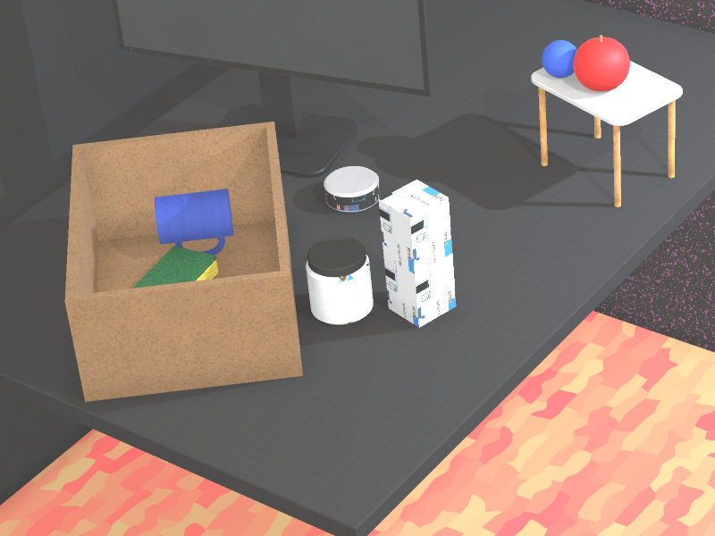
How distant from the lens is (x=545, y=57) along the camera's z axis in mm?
3135

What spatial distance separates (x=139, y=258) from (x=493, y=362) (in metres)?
0.598

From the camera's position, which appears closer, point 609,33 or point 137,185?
point 137,185

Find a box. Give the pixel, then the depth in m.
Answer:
(417, 253), 2.871 m

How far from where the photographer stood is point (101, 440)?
386.9cm

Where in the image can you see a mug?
(194, 218)

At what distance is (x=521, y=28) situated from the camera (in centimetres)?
362.0

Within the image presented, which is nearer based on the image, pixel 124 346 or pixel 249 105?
pixel 124 346

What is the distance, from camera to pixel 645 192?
3170 mm

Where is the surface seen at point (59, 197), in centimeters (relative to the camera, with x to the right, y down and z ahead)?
(-47.0, -11.1, 329.6)

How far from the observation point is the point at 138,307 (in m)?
2.783

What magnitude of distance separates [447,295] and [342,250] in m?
0.161

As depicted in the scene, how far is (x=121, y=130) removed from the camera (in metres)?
3.715

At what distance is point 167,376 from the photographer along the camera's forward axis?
2852mm

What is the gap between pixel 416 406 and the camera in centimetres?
279.7

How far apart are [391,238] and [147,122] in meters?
1.000

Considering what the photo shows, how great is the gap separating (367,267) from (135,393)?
1.209 feet

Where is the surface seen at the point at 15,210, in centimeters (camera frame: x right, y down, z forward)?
(-58.0, -9.8, 354.9)
